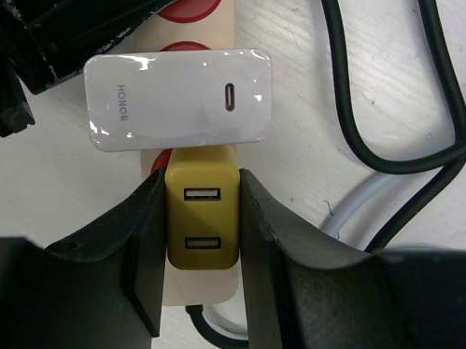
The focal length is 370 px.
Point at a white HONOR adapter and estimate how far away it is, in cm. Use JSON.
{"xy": [164, 100], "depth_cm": 11.0}
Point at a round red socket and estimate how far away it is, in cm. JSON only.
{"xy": [197, 5], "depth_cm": 15.1}
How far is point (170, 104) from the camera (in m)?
0.111
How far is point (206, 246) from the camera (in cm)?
12.6
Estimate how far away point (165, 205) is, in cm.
12.6
